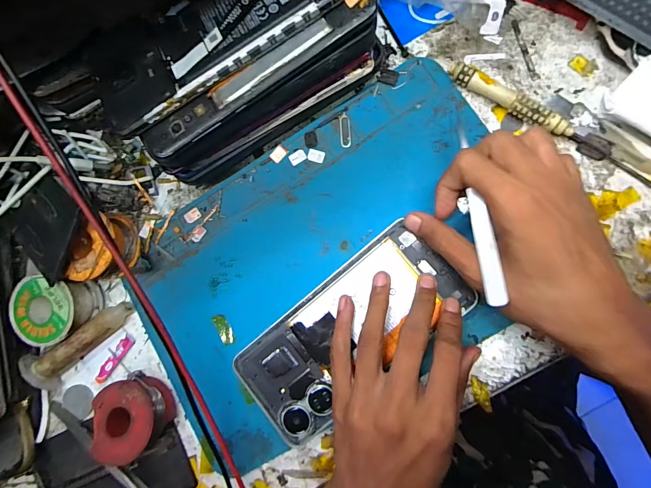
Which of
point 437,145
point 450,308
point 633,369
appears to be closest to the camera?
point 633,369

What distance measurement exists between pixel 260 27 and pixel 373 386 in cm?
21.6

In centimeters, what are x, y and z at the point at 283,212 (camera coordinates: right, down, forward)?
(-3.3, -2.4, 26.4)

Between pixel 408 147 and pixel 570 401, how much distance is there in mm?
441

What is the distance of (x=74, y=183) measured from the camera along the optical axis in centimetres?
18.4

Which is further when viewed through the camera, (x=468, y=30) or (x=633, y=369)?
(x=468, y=30)

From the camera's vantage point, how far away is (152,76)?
20.7 centimetres

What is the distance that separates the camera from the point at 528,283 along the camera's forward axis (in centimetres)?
18.3

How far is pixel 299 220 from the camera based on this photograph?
26.2 centimetres

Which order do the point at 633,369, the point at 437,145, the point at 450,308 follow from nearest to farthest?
1. the point at 633,369
2. the point at 450,308
3. the point at 437,145

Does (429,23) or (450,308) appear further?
(429,23)

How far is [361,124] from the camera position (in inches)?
10.29

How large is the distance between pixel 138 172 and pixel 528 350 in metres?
0.325

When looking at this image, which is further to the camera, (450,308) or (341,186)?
(341,186)

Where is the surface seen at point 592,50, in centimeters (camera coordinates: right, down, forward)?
(19.0, -13.8, 24.5)

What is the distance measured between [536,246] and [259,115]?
0.180 metres

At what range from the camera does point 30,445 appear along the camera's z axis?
26.8cm

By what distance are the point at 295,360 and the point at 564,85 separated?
0.275 metres

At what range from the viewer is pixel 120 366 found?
0.907 feet

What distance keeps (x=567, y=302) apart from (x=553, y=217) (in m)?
0.044

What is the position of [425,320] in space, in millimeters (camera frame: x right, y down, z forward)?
(60, 46, 207)

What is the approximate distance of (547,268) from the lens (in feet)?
0.584

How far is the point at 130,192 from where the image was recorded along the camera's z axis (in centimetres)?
28.0
